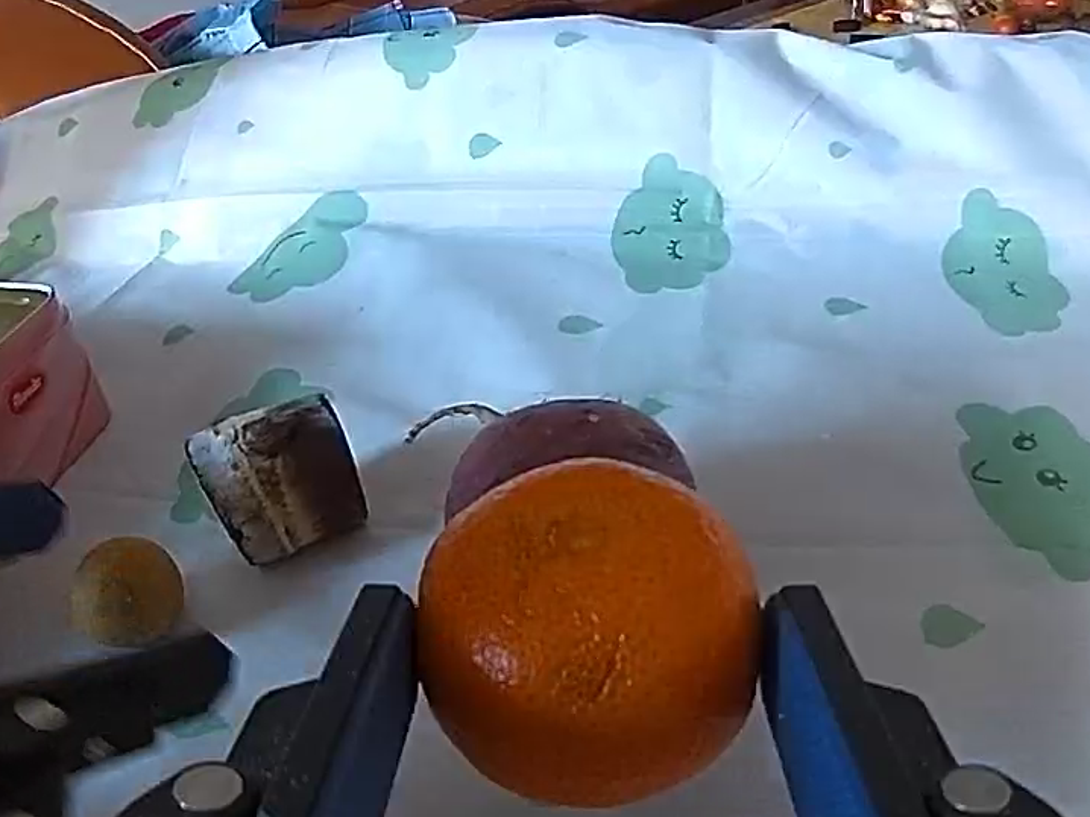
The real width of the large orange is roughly 41 millimetres.
